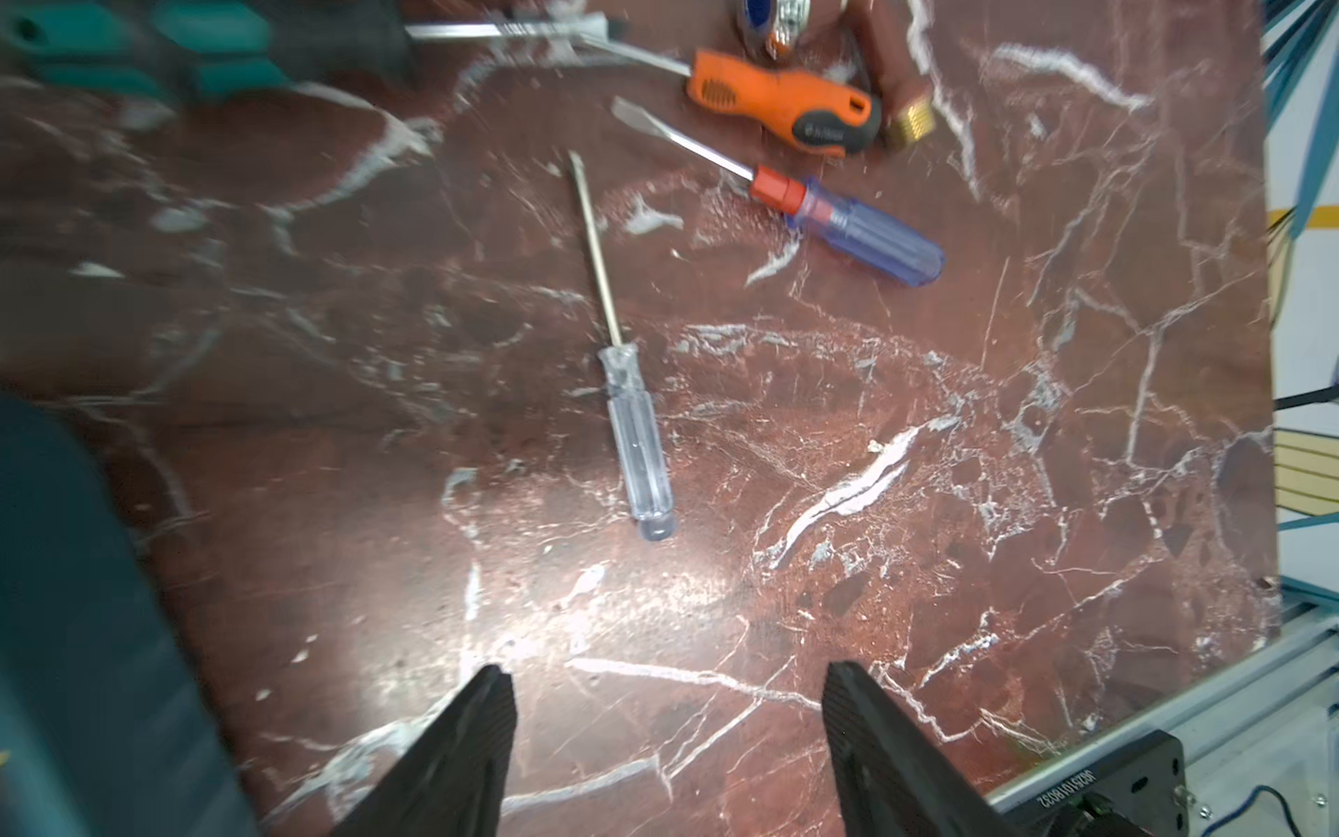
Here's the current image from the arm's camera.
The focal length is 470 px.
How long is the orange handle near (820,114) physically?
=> It comes to about 82 millimetres.
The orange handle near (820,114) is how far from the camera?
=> The depth is 193 millimetres.
